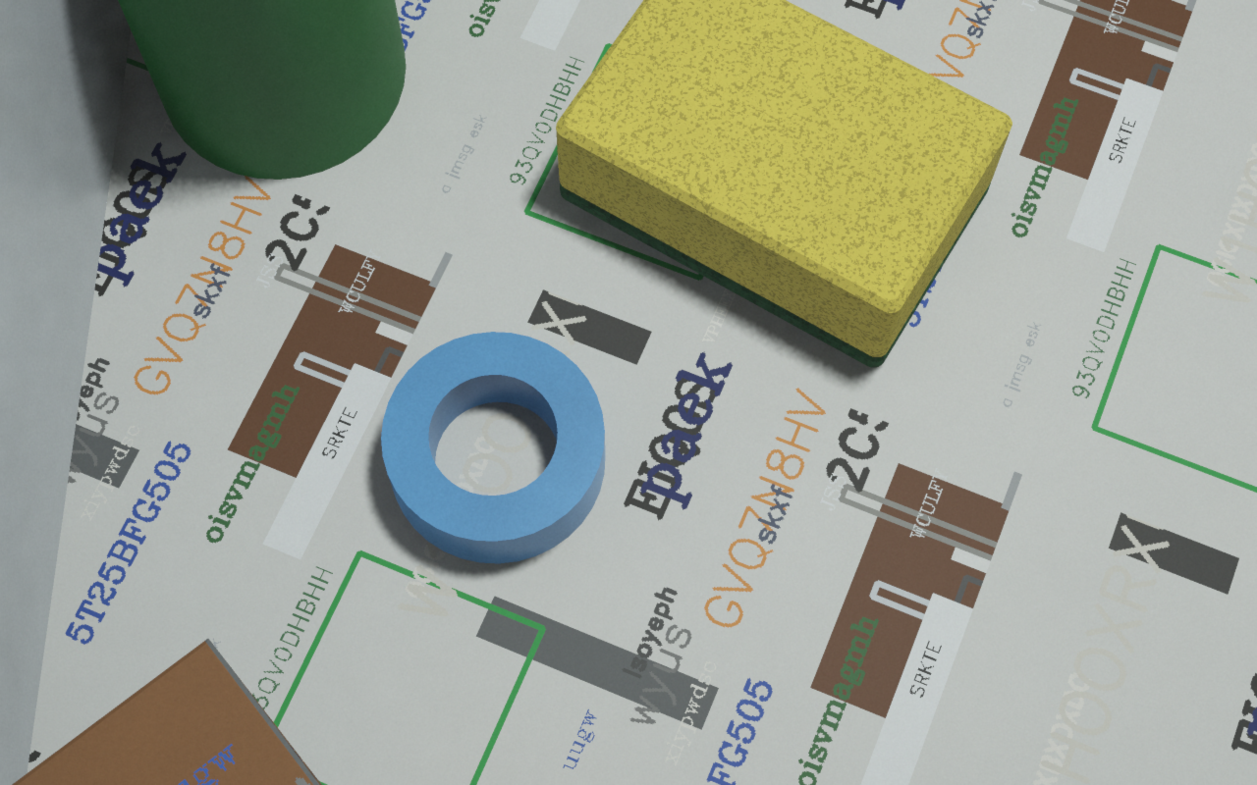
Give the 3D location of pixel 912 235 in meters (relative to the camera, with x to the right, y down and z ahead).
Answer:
(0.070, -0.039, 0.491)

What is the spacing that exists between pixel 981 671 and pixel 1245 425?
0.320ft

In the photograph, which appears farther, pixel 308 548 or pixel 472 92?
pixel 472 92

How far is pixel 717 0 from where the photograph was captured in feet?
1.694

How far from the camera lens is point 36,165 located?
47.5 centimetres

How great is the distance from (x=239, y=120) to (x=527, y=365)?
0.323 ft

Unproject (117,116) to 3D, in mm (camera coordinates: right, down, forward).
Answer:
(-140, -76, 545)

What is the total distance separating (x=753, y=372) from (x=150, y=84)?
0.186 meters

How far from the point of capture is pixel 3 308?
453 mm

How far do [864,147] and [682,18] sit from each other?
5.9 cm

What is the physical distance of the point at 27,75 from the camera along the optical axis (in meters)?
0.466

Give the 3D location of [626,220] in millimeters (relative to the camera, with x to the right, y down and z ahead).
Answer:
(-1, -46, 526)

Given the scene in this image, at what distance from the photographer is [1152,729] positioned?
48.5 centimetres

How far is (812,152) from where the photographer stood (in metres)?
0.500

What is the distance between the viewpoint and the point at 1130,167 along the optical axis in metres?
0.542

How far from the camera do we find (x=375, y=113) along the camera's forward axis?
0.535 m

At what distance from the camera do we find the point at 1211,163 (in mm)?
542

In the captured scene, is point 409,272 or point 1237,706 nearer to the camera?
point 1237,706

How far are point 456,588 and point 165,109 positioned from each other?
0.515 ft

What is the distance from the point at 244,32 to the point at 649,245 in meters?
0.123
